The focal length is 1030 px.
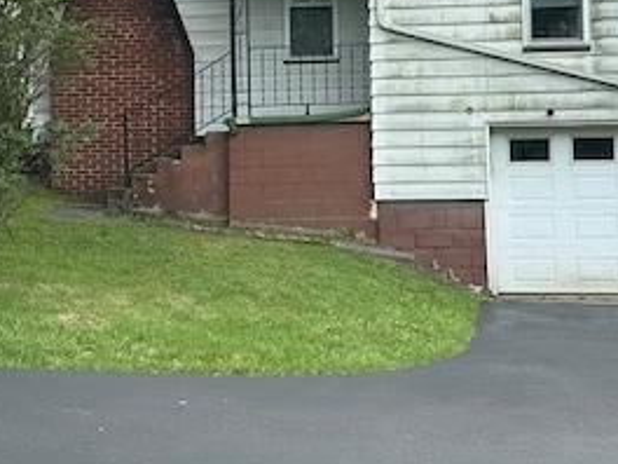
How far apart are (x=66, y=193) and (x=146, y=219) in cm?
213

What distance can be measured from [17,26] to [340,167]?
626 cm

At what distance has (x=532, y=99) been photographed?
43.9 feet

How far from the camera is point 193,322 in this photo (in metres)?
9.30

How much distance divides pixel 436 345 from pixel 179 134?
24.7 feet

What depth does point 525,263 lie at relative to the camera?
13.7 m

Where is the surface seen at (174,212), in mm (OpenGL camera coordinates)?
(-1904, 298, -14733)

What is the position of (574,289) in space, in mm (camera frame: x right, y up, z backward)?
(3464, -729, -13609)

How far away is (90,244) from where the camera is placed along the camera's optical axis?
12676 mm

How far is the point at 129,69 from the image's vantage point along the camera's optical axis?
51.7 feet

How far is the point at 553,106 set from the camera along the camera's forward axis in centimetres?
1337

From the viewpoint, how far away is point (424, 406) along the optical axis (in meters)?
7.11

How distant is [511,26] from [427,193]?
96.9 inches

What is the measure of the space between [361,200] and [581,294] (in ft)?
10.2

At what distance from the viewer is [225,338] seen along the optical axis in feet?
28.6

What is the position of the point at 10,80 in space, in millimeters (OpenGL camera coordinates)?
(-2526, 1282, -8698)

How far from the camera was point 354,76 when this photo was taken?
50.0 feet

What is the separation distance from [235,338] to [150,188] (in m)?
6.51
